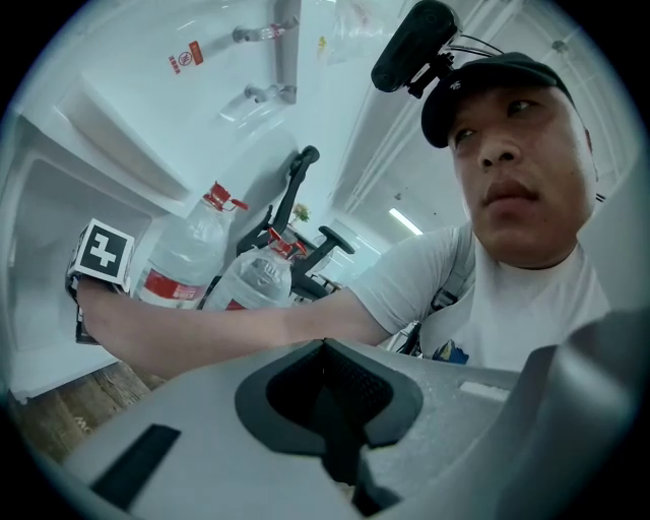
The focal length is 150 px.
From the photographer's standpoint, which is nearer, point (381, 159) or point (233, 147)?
point (233, 147)

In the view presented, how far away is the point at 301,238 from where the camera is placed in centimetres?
130.0

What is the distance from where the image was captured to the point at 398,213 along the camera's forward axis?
3.320 metres

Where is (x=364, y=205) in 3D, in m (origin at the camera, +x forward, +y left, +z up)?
(4.236, -1.137, 1.616)

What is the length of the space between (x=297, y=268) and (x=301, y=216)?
979mm

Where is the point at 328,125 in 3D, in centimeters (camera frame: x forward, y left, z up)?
(103.0, -3.1, 113.0)

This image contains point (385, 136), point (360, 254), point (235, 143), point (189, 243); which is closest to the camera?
point (235, 143)

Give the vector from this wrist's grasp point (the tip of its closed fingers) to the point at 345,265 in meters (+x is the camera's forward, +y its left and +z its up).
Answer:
(4.297, -0.598, -0.074)

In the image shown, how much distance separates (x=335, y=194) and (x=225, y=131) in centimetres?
421.7

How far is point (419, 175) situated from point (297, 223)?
3.190 m

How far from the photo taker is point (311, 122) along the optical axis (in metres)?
0.810

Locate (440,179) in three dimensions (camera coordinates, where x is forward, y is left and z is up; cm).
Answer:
(268.7, -254.8, 181.6)

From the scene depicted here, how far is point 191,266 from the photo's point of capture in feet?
1.022

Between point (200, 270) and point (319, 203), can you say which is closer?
point (200, 270)

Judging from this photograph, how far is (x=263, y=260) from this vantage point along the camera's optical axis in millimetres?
505

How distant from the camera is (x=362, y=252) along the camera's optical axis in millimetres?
4516

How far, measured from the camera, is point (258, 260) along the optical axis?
0.495 meters

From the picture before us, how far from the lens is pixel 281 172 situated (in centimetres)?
95.8

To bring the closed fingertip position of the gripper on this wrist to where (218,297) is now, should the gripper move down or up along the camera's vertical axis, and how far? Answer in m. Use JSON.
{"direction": "down", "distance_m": 0.070}

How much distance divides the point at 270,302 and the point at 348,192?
387.3 centimetres

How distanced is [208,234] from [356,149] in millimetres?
3074

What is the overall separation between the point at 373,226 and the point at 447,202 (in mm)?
2231

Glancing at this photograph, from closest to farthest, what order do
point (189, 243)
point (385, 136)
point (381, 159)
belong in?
point (189, 243) < point (385, 136) < point (381, 159)

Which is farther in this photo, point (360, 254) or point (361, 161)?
point (360, 254)

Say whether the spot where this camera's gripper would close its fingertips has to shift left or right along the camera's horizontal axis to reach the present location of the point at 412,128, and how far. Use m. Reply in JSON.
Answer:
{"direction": "right", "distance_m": 1.237}

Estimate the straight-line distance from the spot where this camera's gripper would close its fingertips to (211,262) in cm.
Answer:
41.4

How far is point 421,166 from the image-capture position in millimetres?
2693
